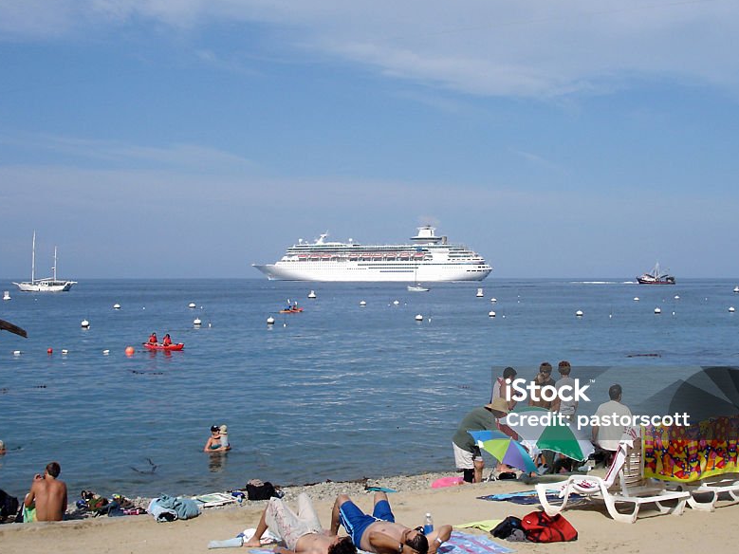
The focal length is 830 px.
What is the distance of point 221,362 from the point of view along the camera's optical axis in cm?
2917

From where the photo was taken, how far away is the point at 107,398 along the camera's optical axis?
2064 cm

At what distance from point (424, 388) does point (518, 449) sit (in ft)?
44.2

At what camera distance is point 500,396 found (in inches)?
348

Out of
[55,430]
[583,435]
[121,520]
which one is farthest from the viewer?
[55,430]

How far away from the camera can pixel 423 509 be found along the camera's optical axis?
290 inches

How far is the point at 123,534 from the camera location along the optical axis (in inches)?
261

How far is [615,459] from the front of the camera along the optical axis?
652 cm

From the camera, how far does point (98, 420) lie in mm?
17333

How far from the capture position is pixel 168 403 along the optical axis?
19.6 meters

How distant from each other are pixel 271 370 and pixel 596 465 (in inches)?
706

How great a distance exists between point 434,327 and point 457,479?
119ft

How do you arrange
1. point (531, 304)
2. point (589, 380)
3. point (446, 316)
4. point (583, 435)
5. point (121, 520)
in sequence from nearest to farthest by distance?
point (121, 520), point (583, 435), point (589, 380), point (446, 316), point (531, 304)

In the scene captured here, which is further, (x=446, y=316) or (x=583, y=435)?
(x=446, y=316)

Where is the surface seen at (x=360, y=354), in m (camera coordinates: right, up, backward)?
(-0.32, -2.93, -31.24)

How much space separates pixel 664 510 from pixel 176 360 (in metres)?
25.4

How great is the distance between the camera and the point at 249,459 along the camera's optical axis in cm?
1308

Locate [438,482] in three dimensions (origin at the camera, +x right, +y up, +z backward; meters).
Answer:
(0.80, -2.37, -9.49)

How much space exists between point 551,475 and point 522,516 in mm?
1736

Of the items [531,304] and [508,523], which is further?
[531,304]

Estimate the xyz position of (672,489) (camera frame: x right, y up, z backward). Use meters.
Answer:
(2.55, -1.79, -6.88)

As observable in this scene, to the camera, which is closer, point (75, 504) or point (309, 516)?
point (309, 516)

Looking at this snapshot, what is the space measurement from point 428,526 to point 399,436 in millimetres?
8748
